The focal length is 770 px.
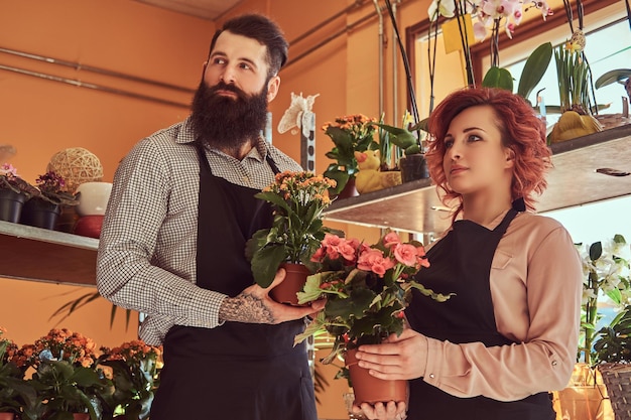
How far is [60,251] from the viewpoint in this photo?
2.53 metres

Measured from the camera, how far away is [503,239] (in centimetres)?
164

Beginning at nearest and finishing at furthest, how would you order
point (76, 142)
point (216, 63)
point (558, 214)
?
point (216, 63) < point (558, 214) < point (76, 142)

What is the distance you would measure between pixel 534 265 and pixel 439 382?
0.30 m

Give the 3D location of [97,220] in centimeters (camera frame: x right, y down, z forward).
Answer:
(-72, 3, 255)

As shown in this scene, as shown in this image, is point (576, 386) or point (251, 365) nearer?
point (251, 365)

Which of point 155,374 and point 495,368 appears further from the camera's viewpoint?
point 155,374

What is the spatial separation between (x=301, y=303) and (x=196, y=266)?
1.16ft

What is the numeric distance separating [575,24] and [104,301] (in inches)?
143

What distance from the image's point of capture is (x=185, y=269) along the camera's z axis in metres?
1.86

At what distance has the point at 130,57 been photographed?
237 inches

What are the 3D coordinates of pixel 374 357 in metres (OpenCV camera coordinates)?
(0.12, 0.29, 1.53)

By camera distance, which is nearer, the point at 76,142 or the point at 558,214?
the point at 558,214

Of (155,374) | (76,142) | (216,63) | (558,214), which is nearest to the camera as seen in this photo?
(216,63)

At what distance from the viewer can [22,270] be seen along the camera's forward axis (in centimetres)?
284

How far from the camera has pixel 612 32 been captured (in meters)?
3.78

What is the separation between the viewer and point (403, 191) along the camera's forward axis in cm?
237

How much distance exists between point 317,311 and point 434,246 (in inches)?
12.9

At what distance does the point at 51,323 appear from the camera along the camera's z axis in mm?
5281

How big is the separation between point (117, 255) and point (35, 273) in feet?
4.33

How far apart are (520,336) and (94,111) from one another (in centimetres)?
482

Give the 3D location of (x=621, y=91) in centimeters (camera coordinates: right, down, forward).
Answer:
(147, -57, 371)

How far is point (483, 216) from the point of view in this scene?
1.75 metres
